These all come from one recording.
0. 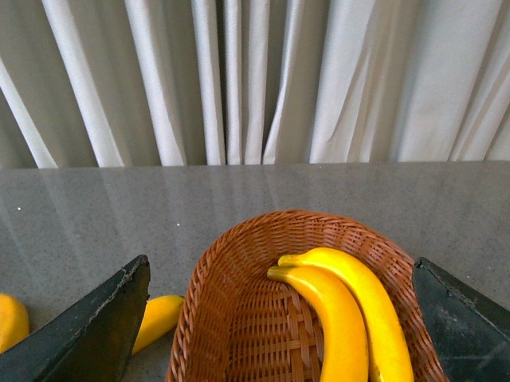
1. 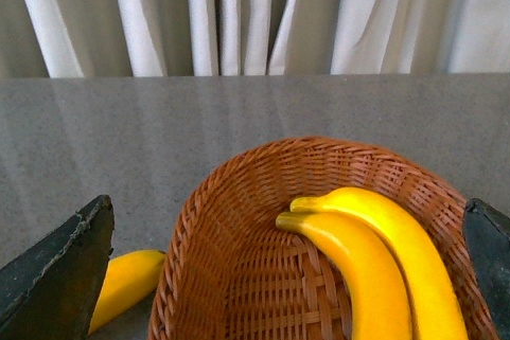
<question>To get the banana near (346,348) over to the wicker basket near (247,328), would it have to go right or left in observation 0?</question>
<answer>left</answer>
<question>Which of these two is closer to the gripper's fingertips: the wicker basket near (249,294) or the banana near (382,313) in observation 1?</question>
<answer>banana</answer>
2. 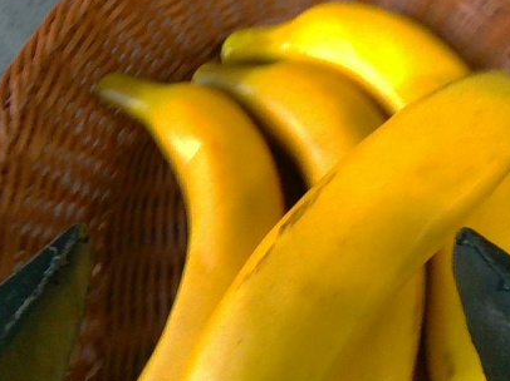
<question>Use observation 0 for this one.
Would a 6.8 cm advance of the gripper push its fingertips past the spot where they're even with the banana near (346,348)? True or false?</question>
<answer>false</answer>
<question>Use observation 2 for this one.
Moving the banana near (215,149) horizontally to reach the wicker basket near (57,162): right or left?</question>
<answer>left</answer>
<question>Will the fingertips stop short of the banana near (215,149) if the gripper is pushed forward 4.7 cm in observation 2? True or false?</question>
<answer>true</answer>
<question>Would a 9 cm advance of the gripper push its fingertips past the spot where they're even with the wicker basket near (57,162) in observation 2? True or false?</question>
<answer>false</answer>
